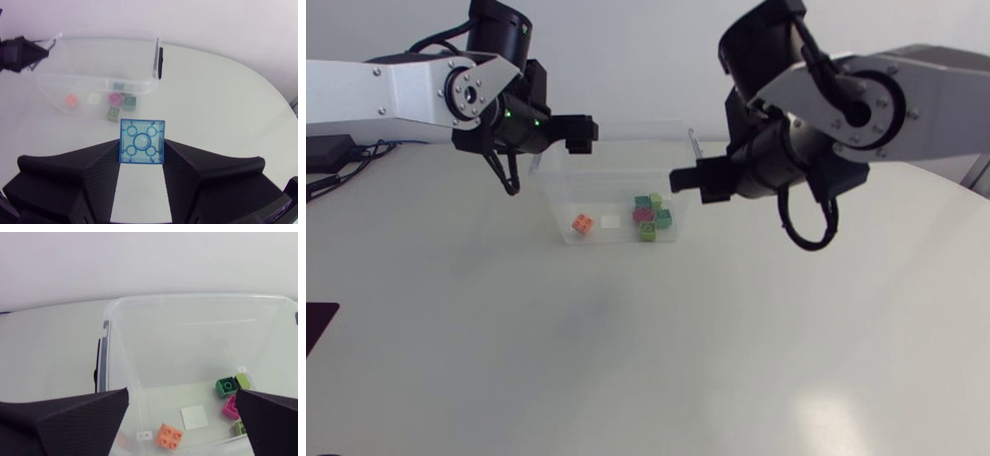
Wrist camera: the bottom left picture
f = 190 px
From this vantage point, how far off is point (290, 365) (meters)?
roughly 0.24 meters
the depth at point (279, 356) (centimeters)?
roughly 26 centimeters
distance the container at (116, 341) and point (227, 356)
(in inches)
roughly 8 inches
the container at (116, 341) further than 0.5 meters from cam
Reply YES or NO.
NO
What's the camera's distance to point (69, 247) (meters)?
roughly 0.42 meters
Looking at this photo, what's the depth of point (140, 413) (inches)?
roughly 12 inches
